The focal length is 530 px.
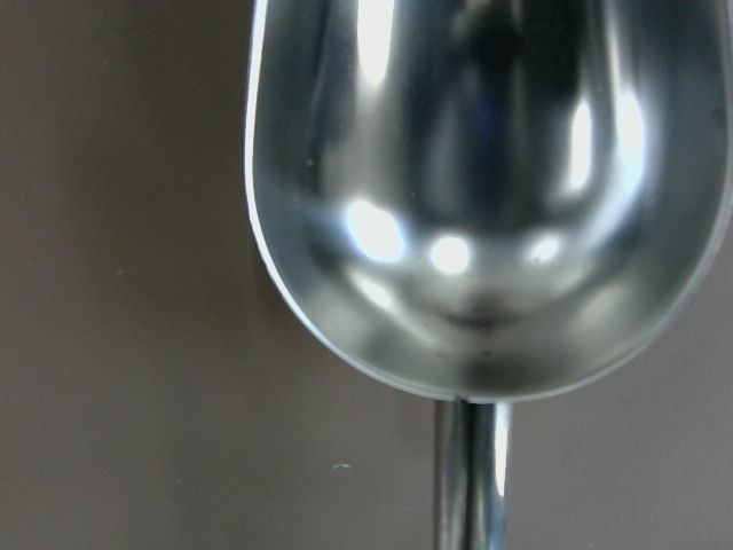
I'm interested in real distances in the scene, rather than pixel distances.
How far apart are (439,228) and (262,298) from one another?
0.197 feet

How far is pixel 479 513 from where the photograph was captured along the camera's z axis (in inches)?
6.87

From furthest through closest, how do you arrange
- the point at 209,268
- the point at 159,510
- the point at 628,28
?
the point at 159,510, the point at 209,268, the point at 628,28

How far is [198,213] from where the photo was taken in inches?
6.10

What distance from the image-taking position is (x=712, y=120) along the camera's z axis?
5.15 inches

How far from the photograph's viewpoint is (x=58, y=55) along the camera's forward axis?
0.14m

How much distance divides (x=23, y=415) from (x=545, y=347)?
0.574ft

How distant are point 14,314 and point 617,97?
0.19 m

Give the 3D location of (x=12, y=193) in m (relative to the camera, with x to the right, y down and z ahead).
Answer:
(-0.104, -0.024, 0.155)

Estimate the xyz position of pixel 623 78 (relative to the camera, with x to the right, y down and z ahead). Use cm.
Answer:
(6.4, -4.9, 13.2)

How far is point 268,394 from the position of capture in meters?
0.18

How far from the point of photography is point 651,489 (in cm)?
18.5

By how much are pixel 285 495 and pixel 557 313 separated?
0.12 m

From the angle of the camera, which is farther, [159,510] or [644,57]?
[159,510]

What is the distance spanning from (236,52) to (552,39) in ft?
0.26

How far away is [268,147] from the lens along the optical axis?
136mm

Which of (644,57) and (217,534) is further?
(217,534)

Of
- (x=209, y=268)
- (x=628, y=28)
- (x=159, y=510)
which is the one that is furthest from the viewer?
(x=159, y=510)

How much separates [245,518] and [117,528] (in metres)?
0.05

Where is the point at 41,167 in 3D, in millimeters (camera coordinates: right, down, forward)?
(-94, -30, 152)

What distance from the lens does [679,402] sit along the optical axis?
0.17 metres

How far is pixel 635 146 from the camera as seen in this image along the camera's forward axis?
0.444 feet
